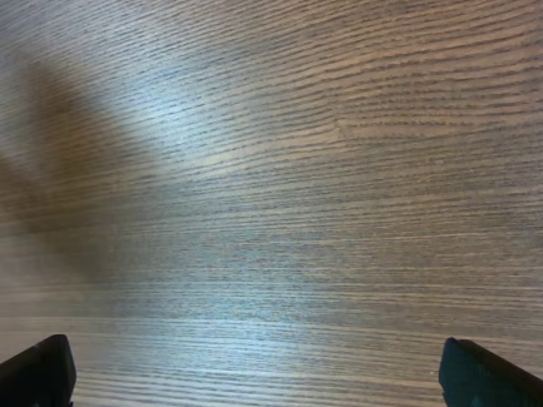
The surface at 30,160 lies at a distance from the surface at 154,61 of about 4 inches.
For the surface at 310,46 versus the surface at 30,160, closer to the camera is the surface at 310,46.
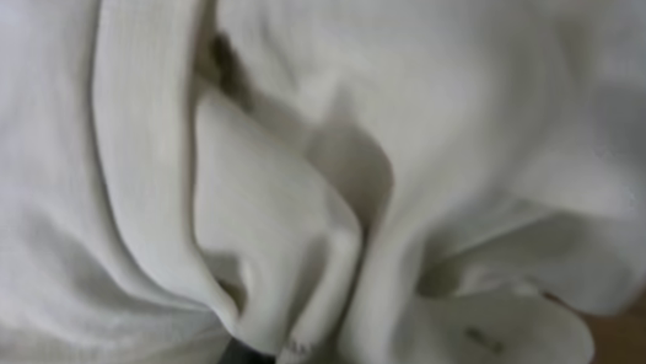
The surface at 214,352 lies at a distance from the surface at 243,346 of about 2 inches.
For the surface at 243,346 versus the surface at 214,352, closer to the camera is the surface at 243,346.
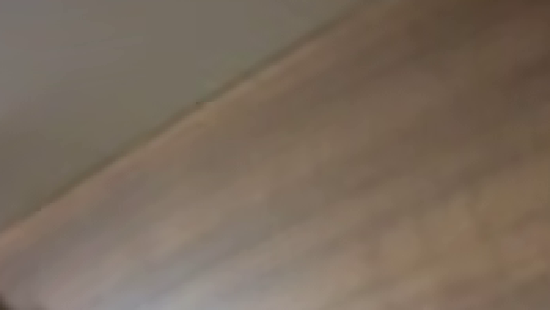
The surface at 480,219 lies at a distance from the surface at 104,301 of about 18 inches.
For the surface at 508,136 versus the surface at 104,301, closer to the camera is the surface at 508,136.
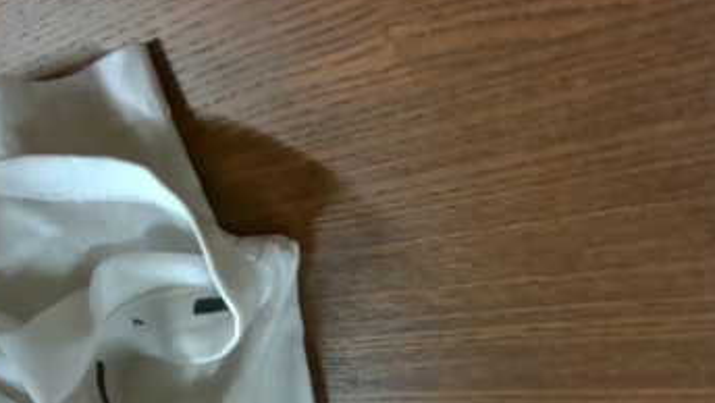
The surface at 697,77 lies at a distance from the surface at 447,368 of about 4 inches.
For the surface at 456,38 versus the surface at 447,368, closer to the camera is the surface at 456,38.
